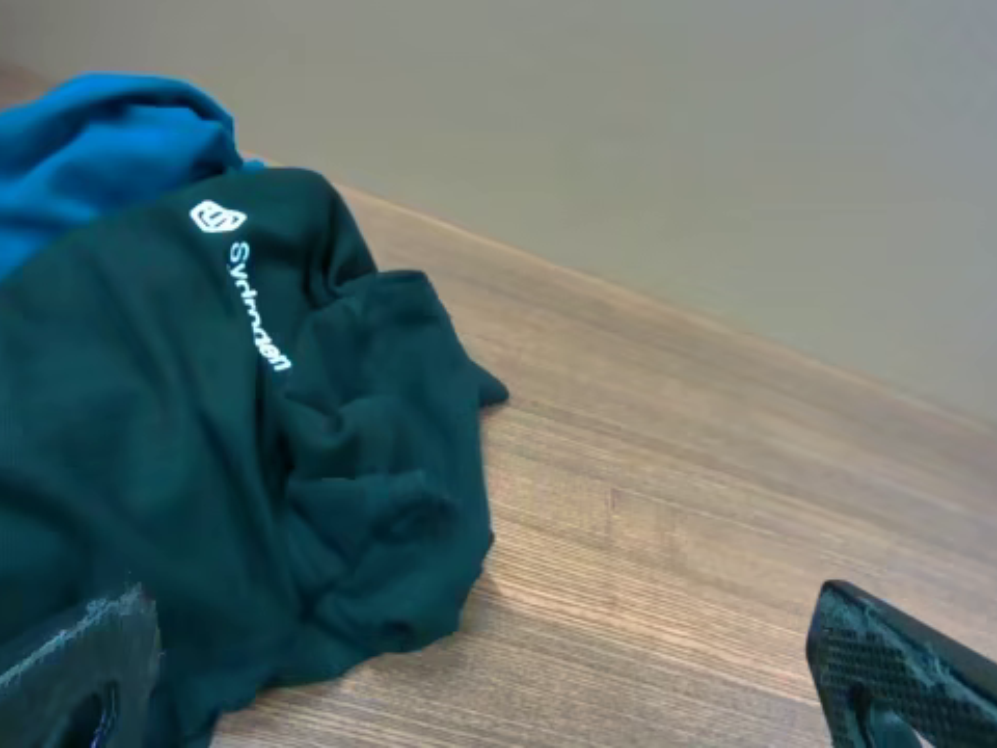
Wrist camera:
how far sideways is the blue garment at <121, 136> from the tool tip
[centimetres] Something like 17.5 cm to the left.
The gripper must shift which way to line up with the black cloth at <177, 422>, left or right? Left, judging by the image.
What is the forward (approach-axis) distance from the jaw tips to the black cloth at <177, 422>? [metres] The black cloth at <177, 422> is 0.133 m ahead.
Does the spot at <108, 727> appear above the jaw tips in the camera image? No.
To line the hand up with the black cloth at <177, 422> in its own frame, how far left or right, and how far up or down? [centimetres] It's 10.9 cm to the left and 4.6 cm down in the gripper's frame.
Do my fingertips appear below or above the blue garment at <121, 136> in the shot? The fingertips appear below the blue garment at <121, 136> in the shot.
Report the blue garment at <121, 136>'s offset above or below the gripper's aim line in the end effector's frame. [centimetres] The gripper should go 3.4 cm up.
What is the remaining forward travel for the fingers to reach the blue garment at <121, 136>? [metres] About 0.264 m along the axis.
